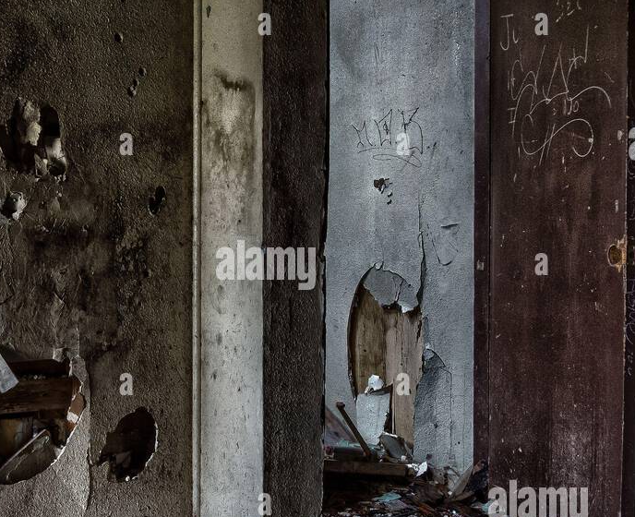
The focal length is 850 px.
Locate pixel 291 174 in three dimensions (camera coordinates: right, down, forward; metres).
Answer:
(-0.10, -0.32, 3.26)

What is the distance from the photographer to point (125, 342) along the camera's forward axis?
3.13 metres

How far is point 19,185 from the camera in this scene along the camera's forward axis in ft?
9.37

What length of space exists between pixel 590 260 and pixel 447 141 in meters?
1.41

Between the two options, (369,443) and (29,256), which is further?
(369,443)

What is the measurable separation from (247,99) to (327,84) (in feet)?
1.18

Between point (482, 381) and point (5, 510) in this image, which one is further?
point (482, 381)

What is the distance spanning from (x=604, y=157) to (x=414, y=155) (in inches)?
62.5

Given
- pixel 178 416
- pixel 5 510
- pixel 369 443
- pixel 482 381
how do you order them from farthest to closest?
1. pixel 369 443
2. pixel 482 381
3. pixel 178 416
4. pixel 5 510

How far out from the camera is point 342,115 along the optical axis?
17.2 ft

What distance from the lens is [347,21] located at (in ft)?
17.3

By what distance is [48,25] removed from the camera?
2.94 m

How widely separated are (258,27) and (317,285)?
100 centimetres

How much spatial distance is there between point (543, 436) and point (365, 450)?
1.67 m

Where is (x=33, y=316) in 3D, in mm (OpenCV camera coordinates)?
(-985, 200, 2878)

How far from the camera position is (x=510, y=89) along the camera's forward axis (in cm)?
392

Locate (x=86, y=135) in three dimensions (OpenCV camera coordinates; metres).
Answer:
(-0.83, -0.44, 3.03)

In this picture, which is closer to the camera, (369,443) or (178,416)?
(178,416)

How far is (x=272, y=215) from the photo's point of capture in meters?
3.19

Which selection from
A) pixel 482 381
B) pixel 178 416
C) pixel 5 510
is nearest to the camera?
pixel 5 510

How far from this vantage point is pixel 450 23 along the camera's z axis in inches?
178

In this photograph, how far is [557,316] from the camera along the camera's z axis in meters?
3.49

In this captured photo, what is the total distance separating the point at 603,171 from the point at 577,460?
1109 mm
